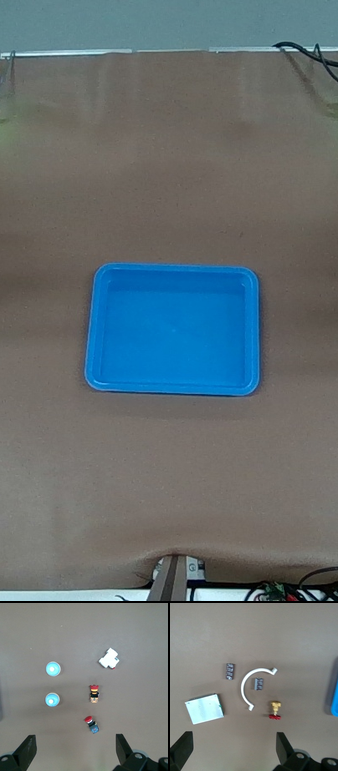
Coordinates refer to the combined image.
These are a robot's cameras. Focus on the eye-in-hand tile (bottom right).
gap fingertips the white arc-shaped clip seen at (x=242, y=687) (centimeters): 41
